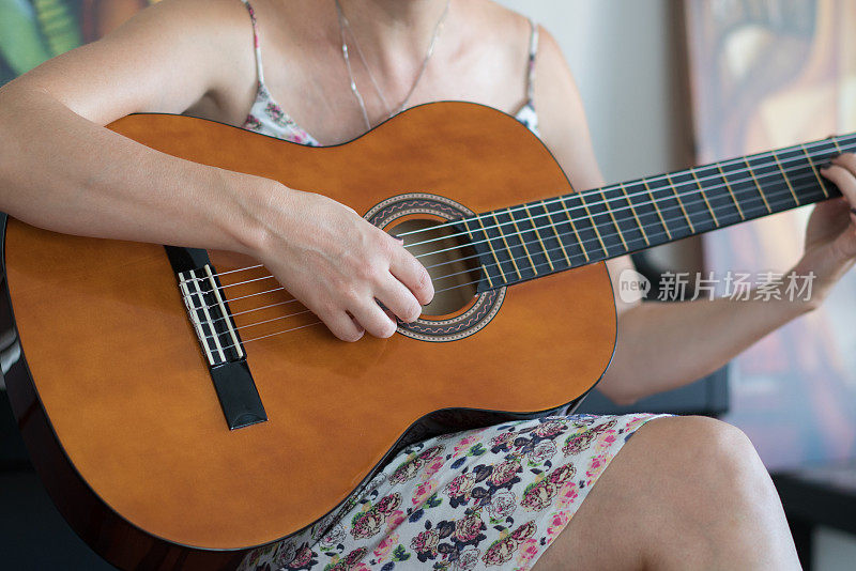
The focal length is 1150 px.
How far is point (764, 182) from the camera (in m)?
1.006
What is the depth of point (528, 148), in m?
0.968
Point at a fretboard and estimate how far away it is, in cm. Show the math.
Position in the image: (648, 212)
Edge pixels: (478, 250), (854, 148)
Span in pixels = sqrt((854 - 478)**2 + (250 - 148)**2) = 390 px
Physical span ~ 32.3 cm
Depth = focal length * physical span / span in pixels = 1150 * 32.3 / 390 = 95.2 cm
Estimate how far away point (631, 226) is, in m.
0.947
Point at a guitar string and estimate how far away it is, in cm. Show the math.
Position in the image: (621, 198)
Edge pixels: (193, 278), (845, 144)
Span in pixels = sqrt((845 - 193)**2 + (278 - 144)**2) = 666 px
Physical span ~ 58.3 cm
Depth = focal length * physical span / span in pixels = 1150 * 58.3 / 666 = 100.7 cm
